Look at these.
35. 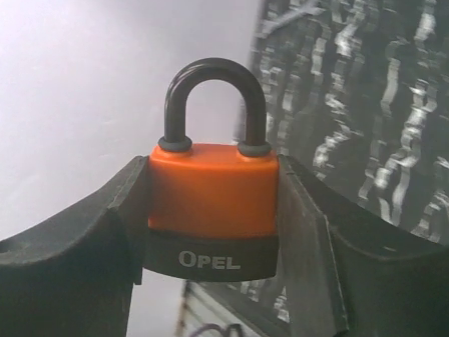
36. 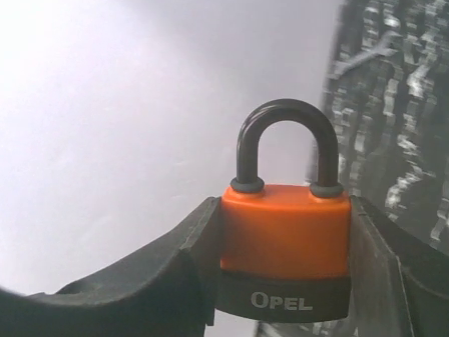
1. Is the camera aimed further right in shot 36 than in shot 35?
no
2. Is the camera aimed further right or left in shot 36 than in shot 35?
left
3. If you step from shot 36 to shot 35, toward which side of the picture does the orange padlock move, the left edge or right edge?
left edge
